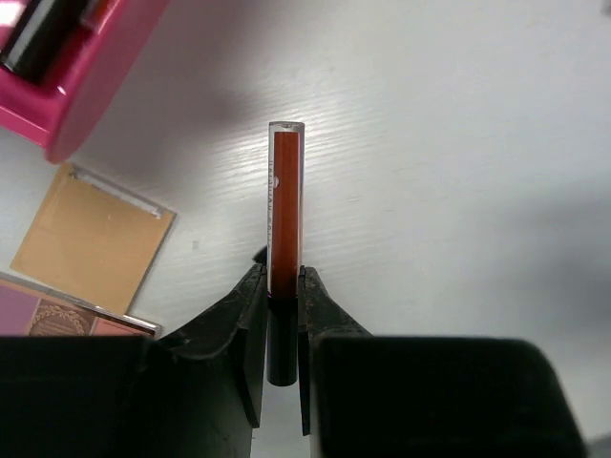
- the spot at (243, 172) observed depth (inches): 9.2
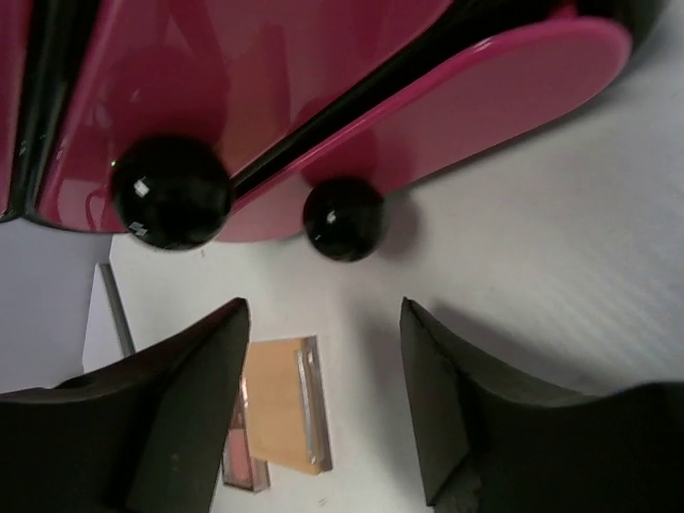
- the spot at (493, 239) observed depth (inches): 5.5
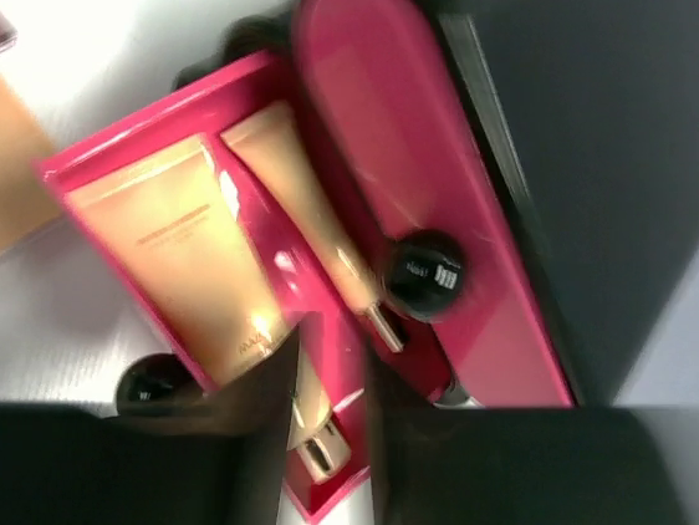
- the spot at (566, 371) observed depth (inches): 6.4
